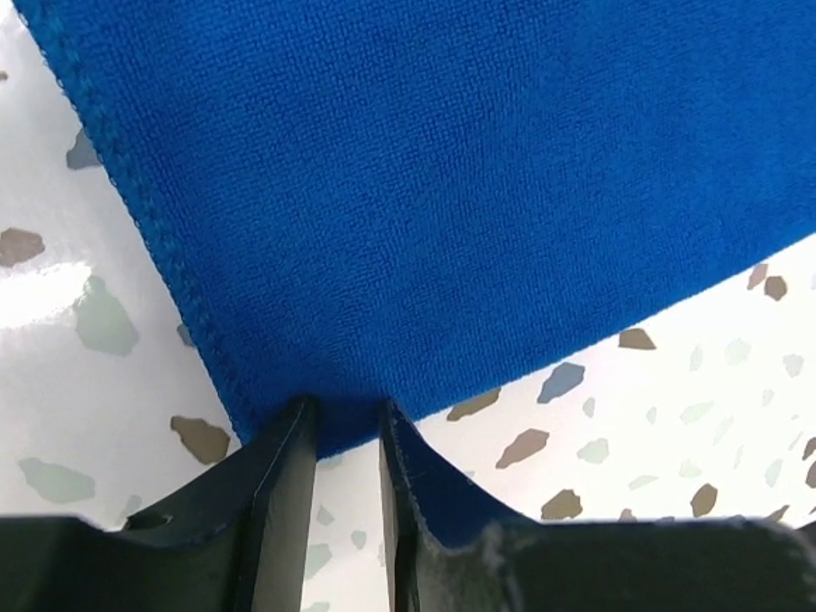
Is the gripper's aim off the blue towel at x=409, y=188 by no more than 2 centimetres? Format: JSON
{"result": false}
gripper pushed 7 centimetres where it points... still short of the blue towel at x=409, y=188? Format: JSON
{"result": false}
